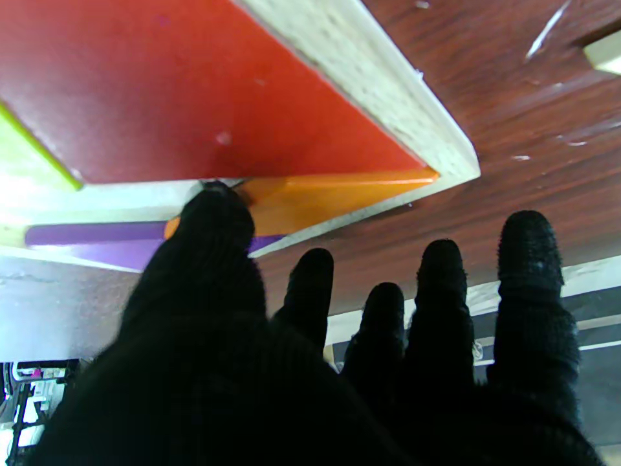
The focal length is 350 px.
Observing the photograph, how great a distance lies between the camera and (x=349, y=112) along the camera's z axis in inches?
3.34

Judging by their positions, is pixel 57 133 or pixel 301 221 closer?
pixel 57 133

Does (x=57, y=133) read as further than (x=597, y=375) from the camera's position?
No

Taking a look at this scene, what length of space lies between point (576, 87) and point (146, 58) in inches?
4.14

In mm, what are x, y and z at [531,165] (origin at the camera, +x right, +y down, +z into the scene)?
(83, -26, 126)

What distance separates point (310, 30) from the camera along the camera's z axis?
0.064m

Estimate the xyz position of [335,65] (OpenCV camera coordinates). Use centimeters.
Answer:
(0.5, -3.4, 7.2)

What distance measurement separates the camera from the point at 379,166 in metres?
0.106

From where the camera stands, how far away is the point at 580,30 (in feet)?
0.241

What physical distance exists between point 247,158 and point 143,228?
0.062m

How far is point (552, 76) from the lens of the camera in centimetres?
8.6

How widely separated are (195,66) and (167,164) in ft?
0.117

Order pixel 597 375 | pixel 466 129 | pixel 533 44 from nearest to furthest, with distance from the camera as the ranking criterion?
pixel 533 44, pixel 466 129, pixel 597 375

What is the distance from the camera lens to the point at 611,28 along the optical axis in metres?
0.073

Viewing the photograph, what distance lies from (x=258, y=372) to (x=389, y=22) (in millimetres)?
72

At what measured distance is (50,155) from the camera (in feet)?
0.309

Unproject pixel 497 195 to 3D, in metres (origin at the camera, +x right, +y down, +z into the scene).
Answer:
(0.082, -0.017, 0.149)

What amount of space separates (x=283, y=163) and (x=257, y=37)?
41 millimetres

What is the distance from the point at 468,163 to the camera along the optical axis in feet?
0.354

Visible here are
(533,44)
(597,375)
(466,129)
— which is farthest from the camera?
(597,375)

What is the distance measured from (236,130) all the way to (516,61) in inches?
2.77

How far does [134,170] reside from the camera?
0.101m

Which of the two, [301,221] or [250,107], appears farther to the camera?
[301,221]
